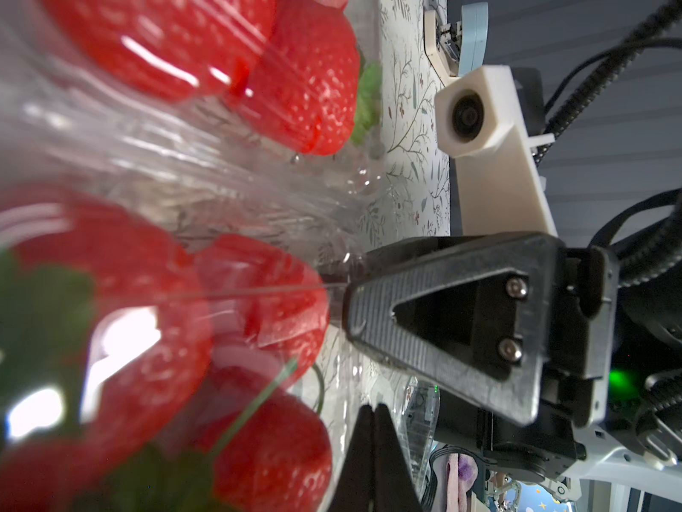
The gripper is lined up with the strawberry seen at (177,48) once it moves 3 centimetres to the left and 10 centimetres up.
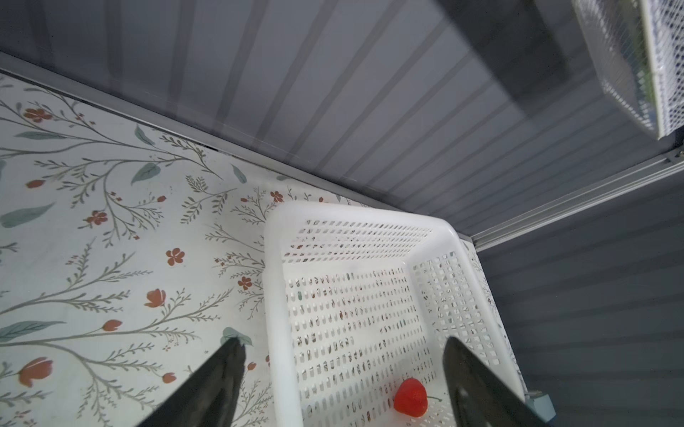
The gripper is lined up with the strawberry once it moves 9 centimetres to the right and 25 centimetres down.
